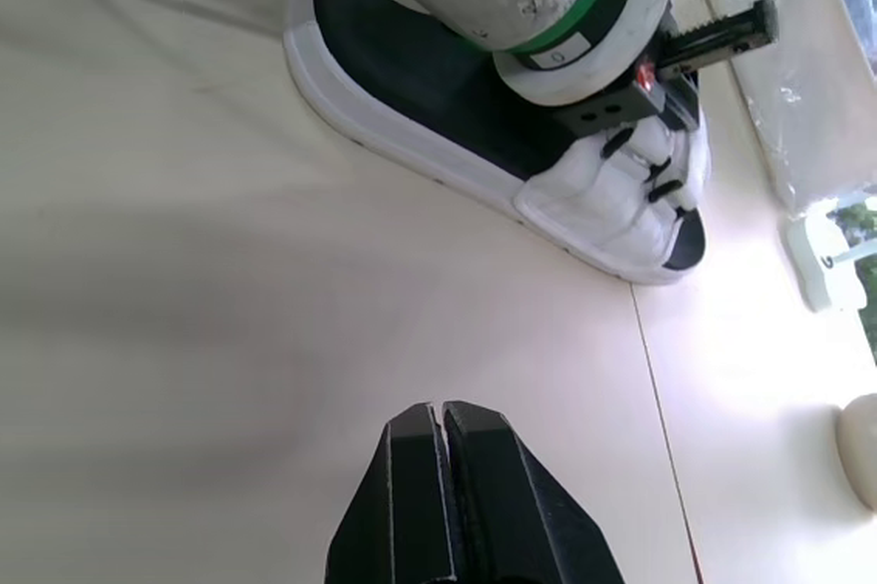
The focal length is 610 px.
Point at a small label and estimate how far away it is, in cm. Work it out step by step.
Location: (572, 48)
Opposite edges: (537, 65), (588, 41)
Span in pixels = √((588 − 537)² + (65 − 41)²) = 56 px
True span ≈ 1.9 cm
Distance from the camera = focal length × true span / span in pixels = 610 × 1.9 / 56 = 20.7 cm
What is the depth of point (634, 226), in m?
0.28
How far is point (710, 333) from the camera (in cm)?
35.0
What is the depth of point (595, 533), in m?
0.07
